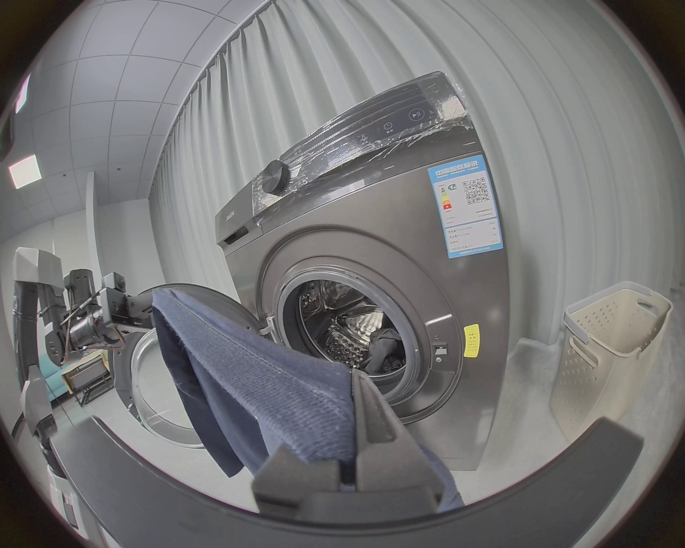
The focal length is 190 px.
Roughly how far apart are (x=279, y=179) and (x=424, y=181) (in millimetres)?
222

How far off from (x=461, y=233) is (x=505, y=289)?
0.296ft

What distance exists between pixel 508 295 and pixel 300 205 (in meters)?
0.326

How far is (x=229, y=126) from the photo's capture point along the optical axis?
3.391ft

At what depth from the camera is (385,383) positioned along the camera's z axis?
379 mm

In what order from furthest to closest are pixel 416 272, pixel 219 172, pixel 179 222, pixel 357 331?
pixel 179 222, pixel 219 172, pixel 357 331, pixel 416 272

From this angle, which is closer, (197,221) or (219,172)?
(219,172)

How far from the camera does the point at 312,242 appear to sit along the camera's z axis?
0.313 metres

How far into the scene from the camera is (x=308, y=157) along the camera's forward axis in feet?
0.844

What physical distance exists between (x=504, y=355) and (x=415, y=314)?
0.148 meters

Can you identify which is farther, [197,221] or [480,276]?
[197,221]

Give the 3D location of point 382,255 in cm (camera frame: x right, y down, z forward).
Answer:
(5.6, -2.4, 25.6)

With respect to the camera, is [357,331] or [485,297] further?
[357,331]

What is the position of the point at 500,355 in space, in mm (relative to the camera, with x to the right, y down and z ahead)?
(222, 116, 199)

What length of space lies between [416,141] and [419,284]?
7.15 inches

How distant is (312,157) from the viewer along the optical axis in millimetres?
252

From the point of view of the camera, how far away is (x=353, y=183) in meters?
0.237

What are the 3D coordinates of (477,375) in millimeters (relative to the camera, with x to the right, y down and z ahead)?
(206, 157, 223)

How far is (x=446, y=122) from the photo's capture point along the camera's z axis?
0.153 meters

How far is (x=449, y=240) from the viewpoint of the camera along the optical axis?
0.202 meters

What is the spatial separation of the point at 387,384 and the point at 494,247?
35.0 centimetres

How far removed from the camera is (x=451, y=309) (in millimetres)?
224

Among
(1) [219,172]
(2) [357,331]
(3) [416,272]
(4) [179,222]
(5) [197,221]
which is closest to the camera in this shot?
(3) [416,272]
